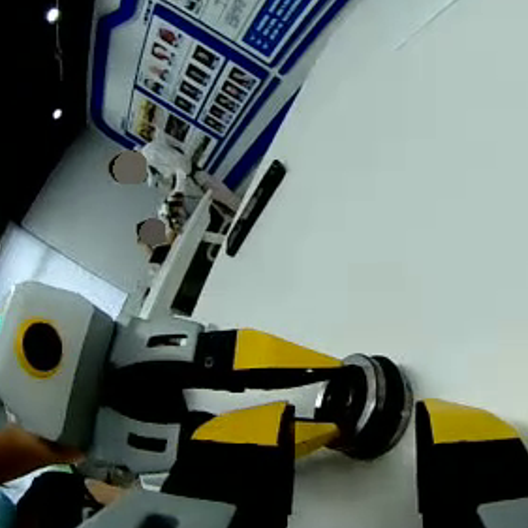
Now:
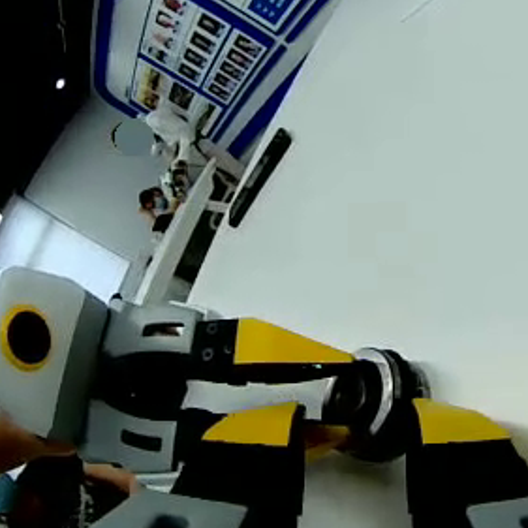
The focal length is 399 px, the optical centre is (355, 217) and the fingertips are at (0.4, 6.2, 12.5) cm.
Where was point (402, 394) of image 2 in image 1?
[387, 394]
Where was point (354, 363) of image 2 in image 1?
[342, 368]
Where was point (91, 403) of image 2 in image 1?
[98, 410]
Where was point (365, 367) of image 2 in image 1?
[353, 371]
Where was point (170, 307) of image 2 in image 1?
[172, 320]
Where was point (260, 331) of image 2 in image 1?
[257, 340]
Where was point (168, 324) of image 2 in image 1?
[171, 335]
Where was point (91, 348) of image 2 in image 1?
[98, 359]
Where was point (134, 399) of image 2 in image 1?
[139, 405]
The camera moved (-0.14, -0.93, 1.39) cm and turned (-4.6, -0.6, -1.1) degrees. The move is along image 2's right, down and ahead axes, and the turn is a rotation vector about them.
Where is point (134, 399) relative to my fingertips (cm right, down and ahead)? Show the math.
Same point in image 1: (139, 405)
Lens distortion: noticeable, but triangulation still works here
Without the rotation = (139, 405) rotated by (4.6, 0.6, 1.1) degrees = (148, 362)
Shift in y = 362 - 399 = -37 px
Pixels from centre = 362 - 217 = 145 px
Depth = (focal length × move down - pixels from centre × move ahead) / shift = (399 × (-0.93) - 145 × 1.39) / (-37) = (-371.07 - 201.55) / (-37) = -572.62 / (-37) = 15.5 cm
Right of the camera ≈ -10.5 cm
Down from the camera ≈ 8.7 cm
From the fingertips = (right, down, depth) - fingertips = (-10.5, 8.7, 15.5) - (0.4, 6.2, 12.5) = (-10.9, 2.5, 3.0) cm
Would the fingertips close on that exact spot? no
